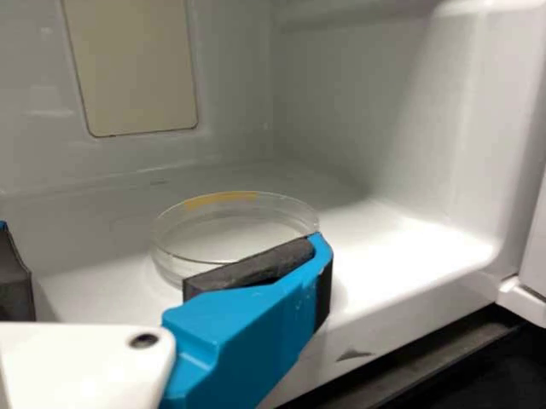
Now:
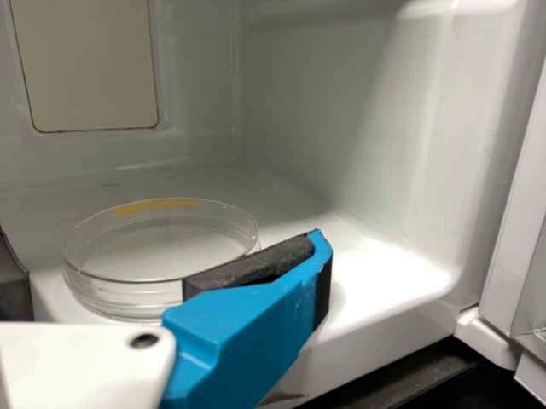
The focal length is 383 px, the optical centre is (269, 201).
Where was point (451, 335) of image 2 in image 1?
[493, 302]
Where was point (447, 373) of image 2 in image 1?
[491, 337]
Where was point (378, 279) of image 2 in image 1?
[425, 254]
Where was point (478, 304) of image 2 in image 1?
[517, 273]
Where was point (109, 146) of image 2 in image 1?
[155, 148]
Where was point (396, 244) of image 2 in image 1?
[438, 223]
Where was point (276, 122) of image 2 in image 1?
[311, 116]
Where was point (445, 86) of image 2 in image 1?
[482, 76]
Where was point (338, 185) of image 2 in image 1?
[377, 172]
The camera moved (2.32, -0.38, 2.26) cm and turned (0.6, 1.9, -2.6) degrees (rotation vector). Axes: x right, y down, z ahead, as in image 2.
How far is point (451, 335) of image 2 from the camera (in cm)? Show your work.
Match in image 1: (493, 302)
Lens distortion: small
Corrected for the turn = (493, 302) rotated by (-0.6, -1.9, 2.6) degrees = (472, 314)
Shift in x = 472 - 451 = 21 px
Pixels from centre = 472 - 269 = 203 px
Depth = (focal length * move right - pixels from centre * move ahead) / shift = (383 * 2.32 - 203 * 2.26) / 21 = (888.56 - 458.78) / 21 = 429.78 / 21 = 20.5 cm
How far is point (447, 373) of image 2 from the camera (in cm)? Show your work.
Match in image 1: (491, 337)
Lens distortion: small
Corrected for the turn = (491, 337) rotated by (-0.6, -1.9, 2.6) degrees = (469, 349)
Shift in y = 349 - 373 = -24 px
Pixels from centre = 349 - 201 = 148 px
Depth = (focal length * move down - pixels from centre * move ahead) / shift = (383 * (-0.38) - 148 * 2.26) / (-24) = (-145.54 - 334.48) / (-24) = -480.02 / (-24) = 20.0 cm
